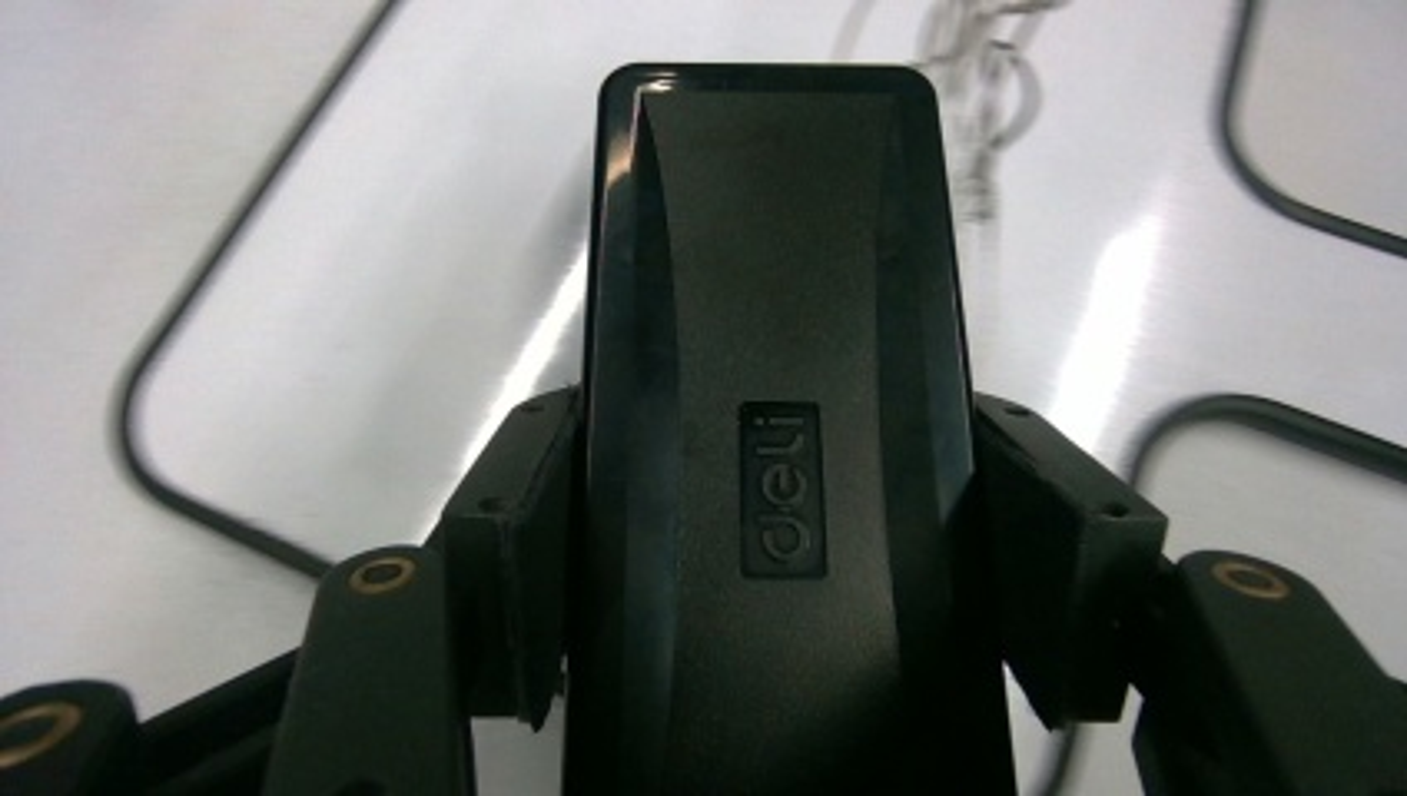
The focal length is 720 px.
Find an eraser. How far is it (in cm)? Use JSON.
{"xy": [771, 412], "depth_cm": 8.0}
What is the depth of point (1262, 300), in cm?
12.5
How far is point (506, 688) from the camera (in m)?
0.067
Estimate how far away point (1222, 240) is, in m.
0.128
